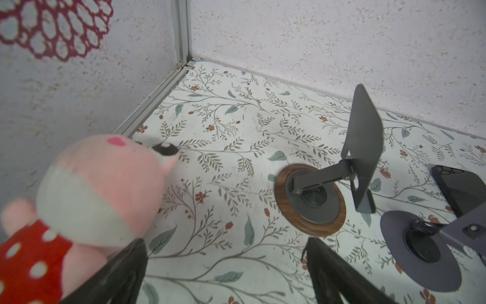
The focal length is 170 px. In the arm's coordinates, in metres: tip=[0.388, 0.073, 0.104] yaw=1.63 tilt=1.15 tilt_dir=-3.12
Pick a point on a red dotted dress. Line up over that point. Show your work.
Red dotted dress: pixel (35, 258)
Spot straight below the gripper: (219, 271)
Error right in the image: about -0.120 m
Error up in the image: about -0.001 m
Image right, in the arm's axes = (cos(yaw), sin(yaw)) = (cos(1.63), sin(1.63)) = (-0.059, 0.998)
Image up, in the arm's axes = (-sin(yaw), cos(yaw)) = (-0.998, -0.059)
Move = error right * image right + error up * image up = -0.120 * (-0.059, 0.998) + (-0.001) * (-0.998, -0.059) = (0.008, -0.120) m
Goal = tip + move = (0.388, 0.073) + (0.008, -0.120) = (0.396, -0.047) m
Distance to move = sqrt(0.008^2 + (-0.120)^2) = 0.120 m
Lined up to begin with (within 0.02 m)? 0.120 >= 0.02, so no
